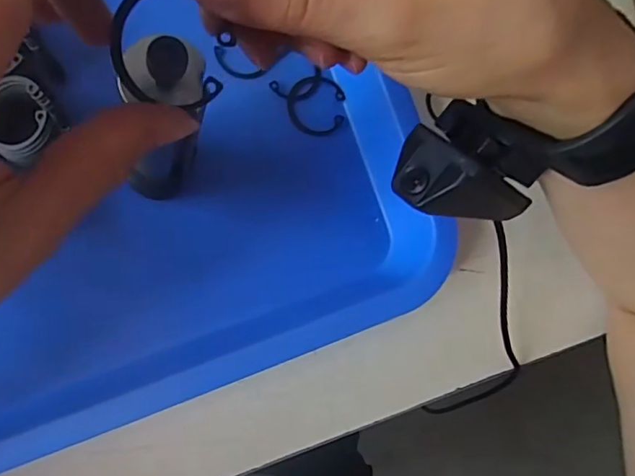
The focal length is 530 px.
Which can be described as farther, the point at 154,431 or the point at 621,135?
the point at 154,431

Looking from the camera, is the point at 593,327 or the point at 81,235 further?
the point at 593,327

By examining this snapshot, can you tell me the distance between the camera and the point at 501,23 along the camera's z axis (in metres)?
0.147

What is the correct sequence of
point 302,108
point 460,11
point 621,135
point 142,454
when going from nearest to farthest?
point 460,11, point 621,135, point 142,454, point 302,108

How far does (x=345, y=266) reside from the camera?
0.316 m

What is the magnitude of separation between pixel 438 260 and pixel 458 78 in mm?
153

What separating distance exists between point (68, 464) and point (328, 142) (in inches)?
9.20

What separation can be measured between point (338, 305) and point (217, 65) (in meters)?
0.156

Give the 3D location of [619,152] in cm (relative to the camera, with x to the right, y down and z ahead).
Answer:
(10.0, -2.8, 19.8)

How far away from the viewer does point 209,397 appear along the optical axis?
28.7cm

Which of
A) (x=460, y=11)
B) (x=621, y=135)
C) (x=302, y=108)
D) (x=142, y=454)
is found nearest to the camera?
(x=460, y=11)

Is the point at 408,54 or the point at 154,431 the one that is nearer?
the point at 408,54

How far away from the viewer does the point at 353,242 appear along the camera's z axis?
0.319m

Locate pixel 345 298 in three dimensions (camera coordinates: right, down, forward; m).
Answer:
(0.014, 0.035, 0.307)

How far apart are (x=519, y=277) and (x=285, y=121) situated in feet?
0.578

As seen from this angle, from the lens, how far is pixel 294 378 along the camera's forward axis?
0.305 m

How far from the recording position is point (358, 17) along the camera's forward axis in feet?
0.466

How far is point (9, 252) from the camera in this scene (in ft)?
0.389

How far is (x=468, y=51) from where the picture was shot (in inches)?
5.96

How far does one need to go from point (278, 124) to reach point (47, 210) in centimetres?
20.4

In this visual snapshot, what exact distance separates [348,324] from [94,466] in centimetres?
15.8

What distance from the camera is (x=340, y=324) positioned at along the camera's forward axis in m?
0.294

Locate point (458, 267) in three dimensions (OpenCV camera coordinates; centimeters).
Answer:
(8.4, 1.9, 34.3)
